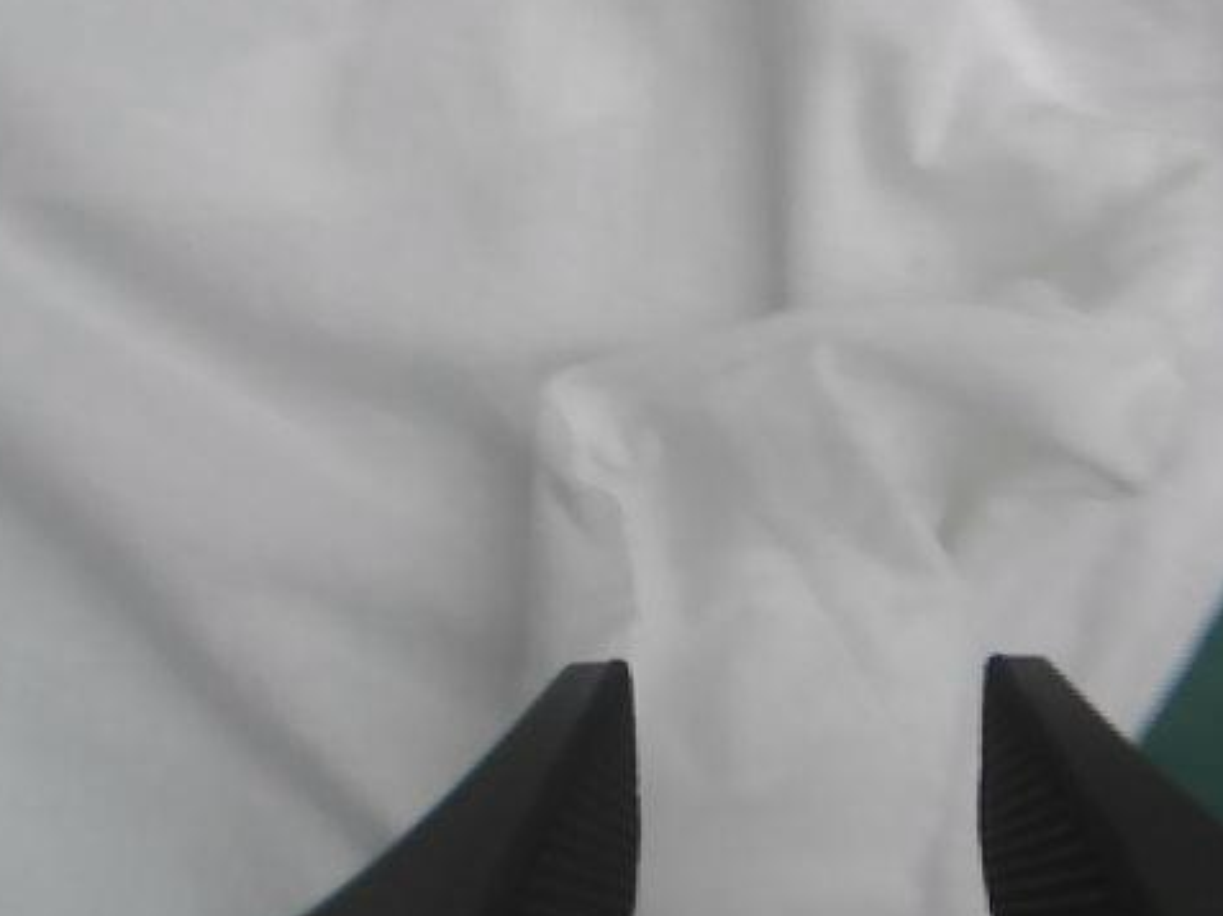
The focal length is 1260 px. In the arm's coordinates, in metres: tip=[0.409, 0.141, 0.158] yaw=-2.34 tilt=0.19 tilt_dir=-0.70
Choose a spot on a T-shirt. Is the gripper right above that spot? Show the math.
T-shirt: at (808, 452)
Where the gripper would land: (793, 537)
Error right in the picture ≈ 0.002 m
Error up in the picture ≈ 0.014 m
Picture right, in the arm's axes = (cos(yaw), sin(yaw)) = (cos(-2.34), sin(-2.34)) = (-0.696, -0.718)
Picture up, in the arm's axes = (-sin(yaw), cos(yaw)) = (0.718, -0.696)
Move = error right * picture right + error up * picture up = 0.002 * (-0.696, -0.718) + 0.014 * (0.718, -0.696) = (0.009, -0.011) m
Target = tip + move = (0.409, 0.141) + (0.009, -0.011) = (0.418, 0.130) m
Distance to move = sqrt(0.009^2 + (-0.011)^2) = 0.014 m
Lined up (within 0.02 m)? 0.014 < 0.02, so yes
